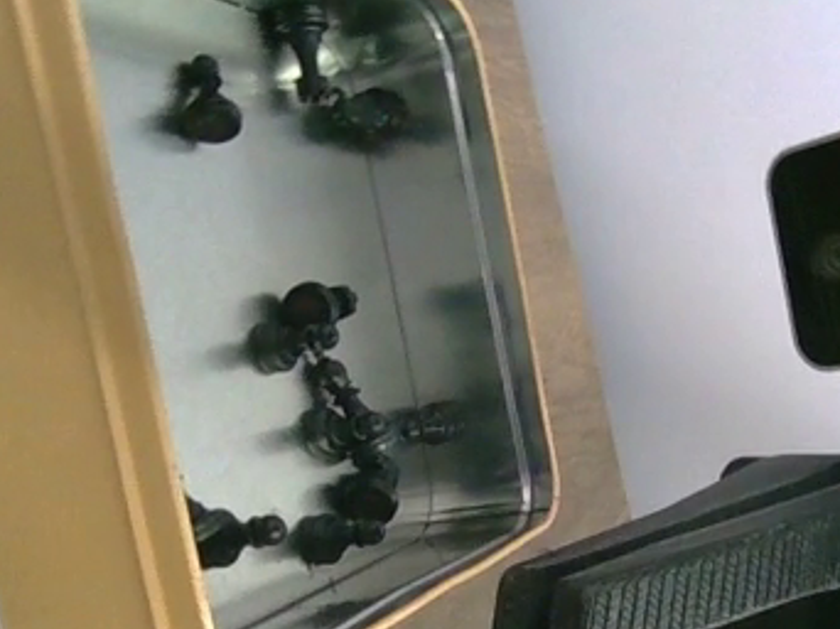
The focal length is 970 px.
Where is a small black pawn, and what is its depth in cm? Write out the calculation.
Pixel: (202, 116)
Edges: (166, 120), (222, 94)
Apparent span = sqrt((222 - 166)^2 + (120 - 94)^2) = 62 px
Actual span: about 1.7 cm
Distance = focal length * actual span / apparent span = 970 * 1.7 / 62 = 26.6 cm
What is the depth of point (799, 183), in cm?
17.6
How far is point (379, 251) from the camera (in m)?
0.356
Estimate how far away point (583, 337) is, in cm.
56.1
